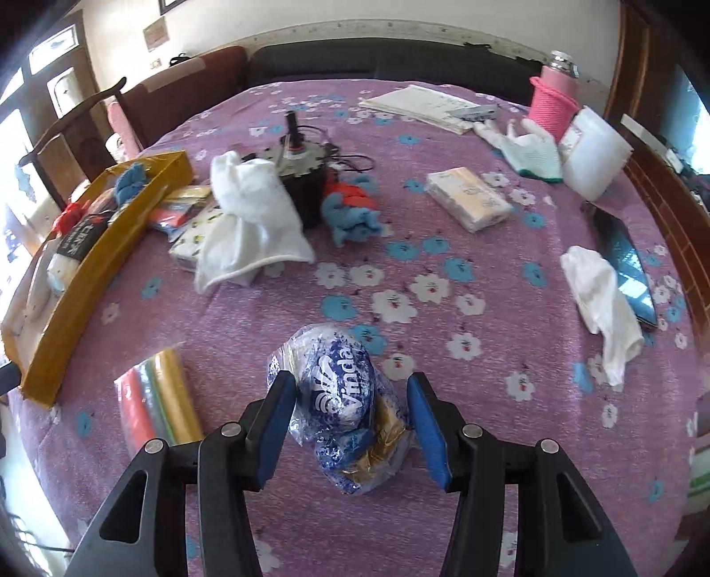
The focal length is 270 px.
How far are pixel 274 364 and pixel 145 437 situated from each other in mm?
91

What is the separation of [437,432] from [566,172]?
346mm

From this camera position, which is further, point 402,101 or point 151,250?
point 402,101

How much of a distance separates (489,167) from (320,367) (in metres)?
0.282

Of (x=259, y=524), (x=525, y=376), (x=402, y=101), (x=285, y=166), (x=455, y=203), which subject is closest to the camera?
(x=259, y=524)

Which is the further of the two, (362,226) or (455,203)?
(455,203)

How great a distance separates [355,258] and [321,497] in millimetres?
149

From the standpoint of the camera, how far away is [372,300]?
0.551 ft

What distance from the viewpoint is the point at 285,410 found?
100 millimetres

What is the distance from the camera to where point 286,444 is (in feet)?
0.407

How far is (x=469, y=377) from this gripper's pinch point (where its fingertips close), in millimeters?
66

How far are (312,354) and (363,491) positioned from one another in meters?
0.070

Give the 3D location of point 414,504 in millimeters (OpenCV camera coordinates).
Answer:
(31, 97, 105)

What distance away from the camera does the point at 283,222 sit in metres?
0.145

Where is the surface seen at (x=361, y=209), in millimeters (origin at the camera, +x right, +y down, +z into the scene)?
(7, -61, 163)

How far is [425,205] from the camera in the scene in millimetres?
215

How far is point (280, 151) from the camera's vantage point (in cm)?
18.1

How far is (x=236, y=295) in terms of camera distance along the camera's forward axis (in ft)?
0.571

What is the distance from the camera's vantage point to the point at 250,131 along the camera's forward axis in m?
0.310

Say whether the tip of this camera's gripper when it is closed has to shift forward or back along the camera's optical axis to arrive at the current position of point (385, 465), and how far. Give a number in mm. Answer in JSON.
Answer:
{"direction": "back", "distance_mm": 24}

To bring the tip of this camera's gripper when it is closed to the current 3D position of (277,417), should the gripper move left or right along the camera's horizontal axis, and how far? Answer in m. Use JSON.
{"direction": "left", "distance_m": 0.028}

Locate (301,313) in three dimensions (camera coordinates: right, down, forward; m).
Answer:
(-0.030, 0.004, 0.165)

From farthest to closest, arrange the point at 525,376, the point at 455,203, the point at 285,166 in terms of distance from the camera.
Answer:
the point at 455,203 > the point at 285,166 > the point at 525,376

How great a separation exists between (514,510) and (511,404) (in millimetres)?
63

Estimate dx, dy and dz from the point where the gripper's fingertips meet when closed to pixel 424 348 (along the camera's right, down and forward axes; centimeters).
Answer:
(4.1, -1.3, 2.1)

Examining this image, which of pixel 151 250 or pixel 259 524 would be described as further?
pixel 151 250

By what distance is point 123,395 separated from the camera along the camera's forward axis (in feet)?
0.381
